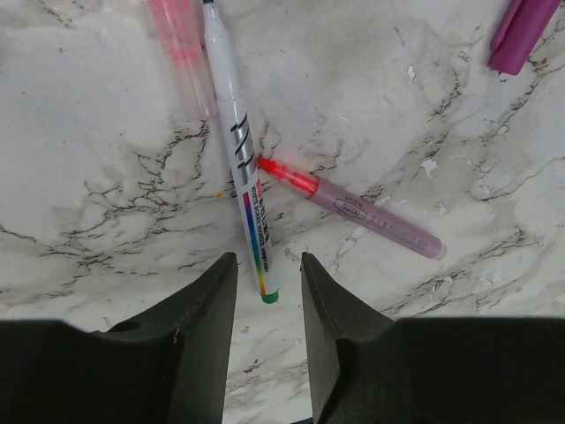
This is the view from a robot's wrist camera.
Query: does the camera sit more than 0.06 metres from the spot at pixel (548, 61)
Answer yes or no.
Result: Yes.
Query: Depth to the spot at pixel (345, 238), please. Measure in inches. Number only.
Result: 6.8
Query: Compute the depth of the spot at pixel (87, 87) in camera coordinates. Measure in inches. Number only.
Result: 4.7
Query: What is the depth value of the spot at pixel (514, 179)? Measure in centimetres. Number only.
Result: 16.9
